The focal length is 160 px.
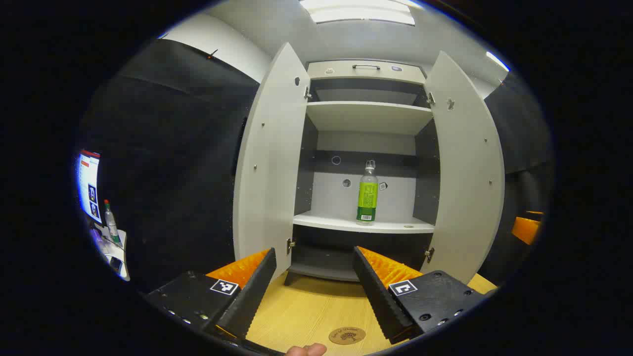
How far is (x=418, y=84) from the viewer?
431 millimetres

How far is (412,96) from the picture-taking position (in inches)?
20.85

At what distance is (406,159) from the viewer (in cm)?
66.7

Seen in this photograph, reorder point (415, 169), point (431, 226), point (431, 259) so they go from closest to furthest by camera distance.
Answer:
point (431, 259) < point (431, 226) < point (415, 169)

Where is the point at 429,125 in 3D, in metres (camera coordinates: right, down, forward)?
(0.425, -0.245, 0.475)

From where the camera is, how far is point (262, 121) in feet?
0.90

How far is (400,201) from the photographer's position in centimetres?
66.6

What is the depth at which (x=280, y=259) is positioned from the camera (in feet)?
1.30

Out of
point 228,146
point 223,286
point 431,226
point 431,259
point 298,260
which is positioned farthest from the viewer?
point 228,146

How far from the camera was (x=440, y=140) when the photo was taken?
0.39 m

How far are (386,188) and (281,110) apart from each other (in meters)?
0.57

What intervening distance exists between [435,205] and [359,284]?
1.572 ft

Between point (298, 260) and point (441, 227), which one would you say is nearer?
point (441, 227)

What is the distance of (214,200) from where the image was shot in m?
0.85

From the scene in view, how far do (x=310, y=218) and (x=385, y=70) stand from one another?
0.73 meters

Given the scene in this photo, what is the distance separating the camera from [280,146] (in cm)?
36.3

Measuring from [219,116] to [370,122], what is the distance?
0.90 meters

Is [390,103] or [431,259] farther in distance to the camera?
[390,103]

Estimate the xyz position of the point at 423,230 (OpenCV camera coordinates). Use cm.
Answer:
(31.5, 17.2, 39.2)

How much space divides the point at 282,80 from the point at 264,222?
38.4 centimetres

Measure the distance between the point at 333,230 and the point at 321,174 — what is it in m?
0.30

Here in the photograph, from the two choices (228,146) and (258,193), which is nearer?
(258,193)

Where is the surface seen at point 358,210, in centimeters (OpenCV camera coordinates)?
(12.2, 10.6, 49.2)
